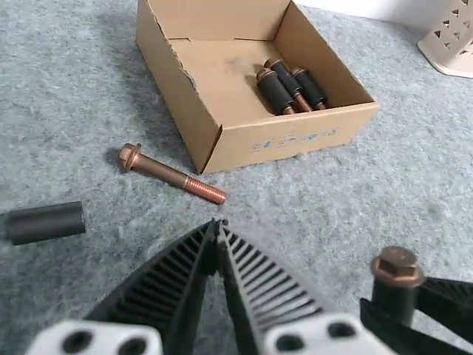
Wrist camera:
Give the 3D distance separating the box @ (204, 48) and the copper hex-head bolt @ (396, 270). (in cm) 26.2cm
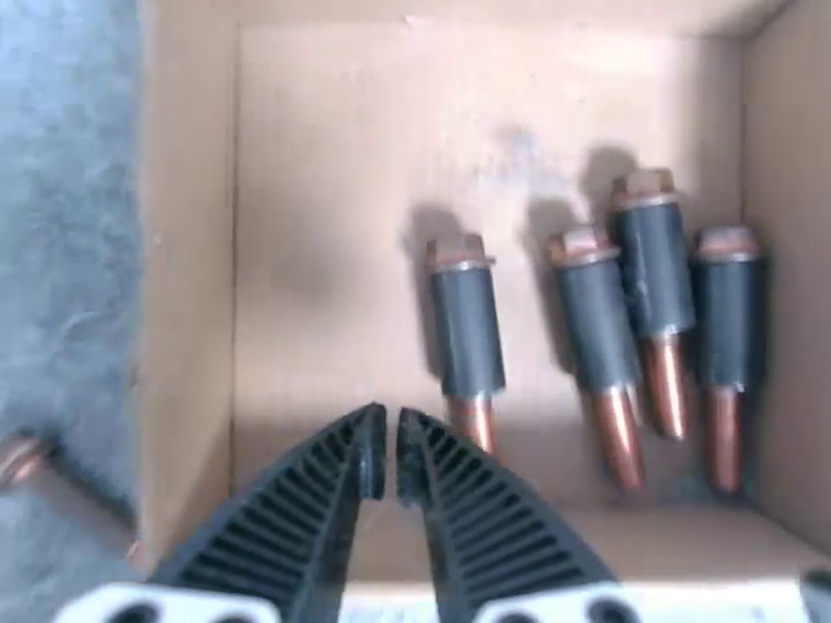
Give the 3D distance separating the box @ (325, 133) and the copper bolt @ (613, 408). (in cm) 11.4cm
